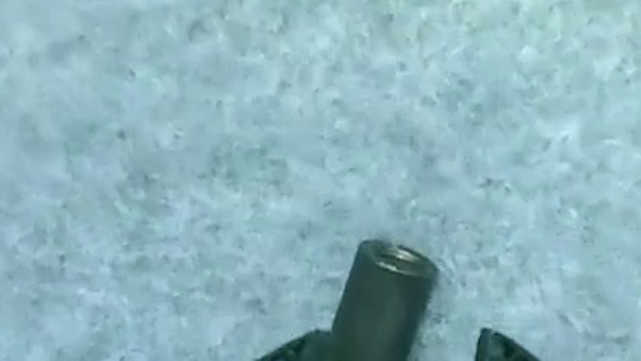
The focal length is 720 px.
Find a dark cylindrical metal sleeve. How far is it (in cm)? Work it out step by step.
Location: (382, 324)
Edge pixels: (335, 317), (412, 343)
Span in pixels = √((412 − 335)² + (343 − 317)²) = 81 px
Physical span ≈ 1.7 cm
Depth = focal length × physical span / span in pixels = 720 × 1.7 / 81 = 15.1 cm
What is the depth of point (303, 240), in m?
0.16
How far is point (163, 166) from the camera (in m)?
0.17
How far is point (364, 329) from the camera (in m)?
0.15
